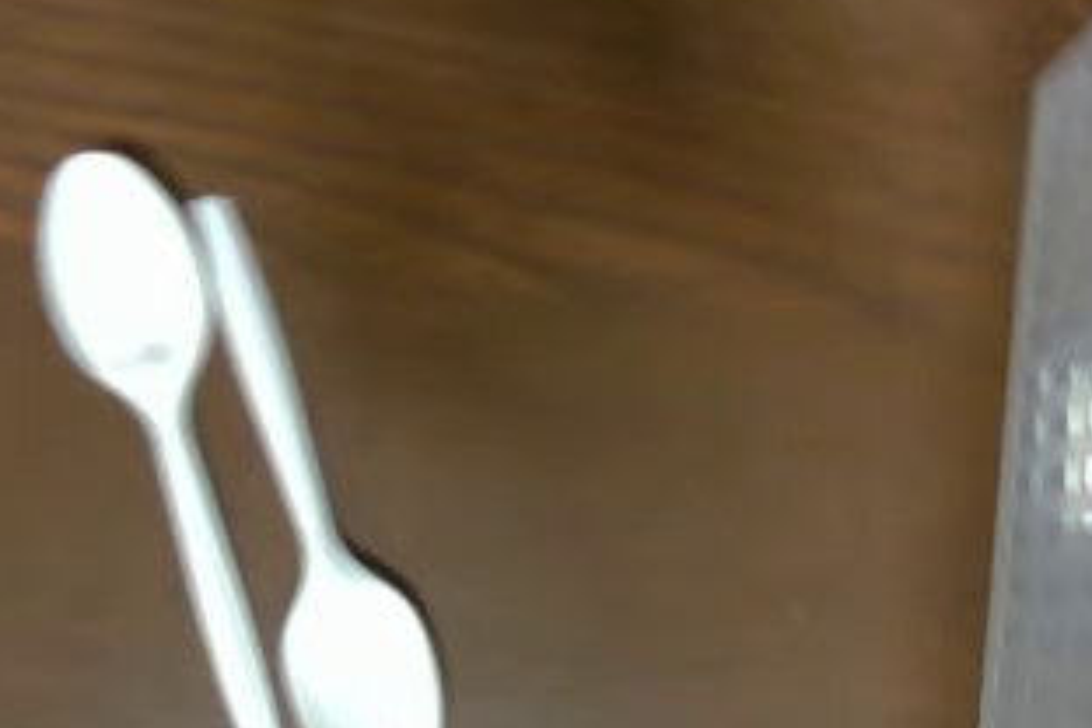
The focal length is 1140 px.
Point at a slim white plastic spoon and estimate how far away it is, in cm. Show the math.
Location: (120, 281)
Edge pixels: (89, 152), (231, 722)
Span in pixels = √((231 - 89)² + (722 - 152)²) = 587 px
Actual span ≈ 15.2 cm
Distance = focal length × actual span / span in pixels = 1140 × 15.2 / 587 = 29.5 cm
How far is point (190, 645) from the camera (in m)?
0.301
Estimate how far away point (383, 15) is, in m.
0.314
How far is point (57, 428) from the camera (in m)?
0.300
